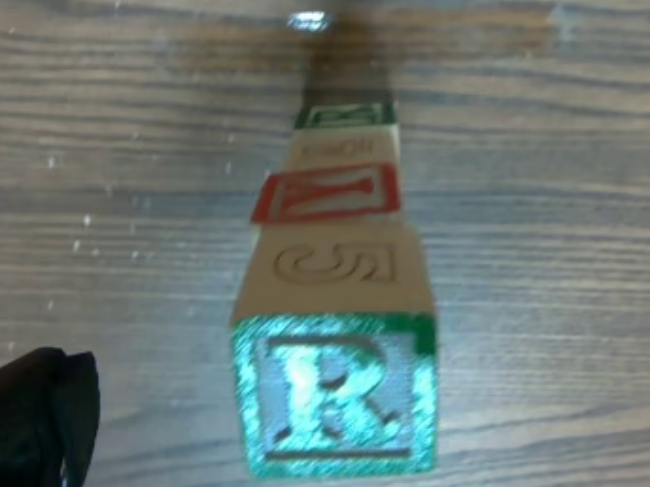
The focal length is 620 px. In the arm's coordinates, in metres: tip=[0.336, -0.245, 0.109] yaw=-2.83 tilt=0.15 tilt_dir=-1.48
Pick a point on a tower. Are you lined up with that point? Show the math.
Tower: pixel (331, 282)
Going straight down, the gripper lands at: (367, 387)
Error right in the picture ≈ -0.006 m
Error up in the picture ≈ 0.015 m
Picture right, in the arm's axes = (cos(yaw), sin(yaw)) = (cos(-2.83), sin(-2.83)) = (-0.952, -0.307)
Picture up, in the arm's axes = (-sin(yaw), cos(yaw)) = (0.307, -0.952)
Move = error right · picture right + error up · picture up = -0.006 · (-0.952, -0.307) + 0.015 · (0.307, -0.952) = (0.010, -0.012) m
Goal = tip + move = (0.336, -0.245) + (0.010, -0.012) = (0.346, -0.257) m
Length of the move = √(0.010² + (-0.012)²) = 0.016 m
Lined up (within 0.02 m)? 0.016 < 0.02, so yes
